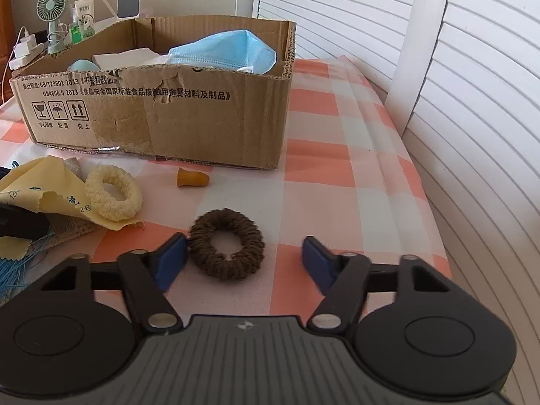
Looking at the cardboard box at column 210, row 115, would the blue face mask at column 232, row 49 have to come closer to the camera or go farther from it to end up there? Answer: closer
Judging by depth from the camera, is the blue face mask at column 232, row 49 closer or farther than the orange earplug at column 187, row 178? Answer: farther
In the image, to move the cardboard box at column 210, row 115 to the orange earplug at column 187, row 178, is the direction down or up? Answer: down
When the cream scrunchie at column 104, row 203 is moved over to the blue face mask at column 232, row 49, does it end up farther from the camera or closer to it? Answer: farther
If the robot picked up the cardboard box at column 210, row 115 and carried it over to the small fan at column 52, row 4, would it move up or down in the image? Answer: up
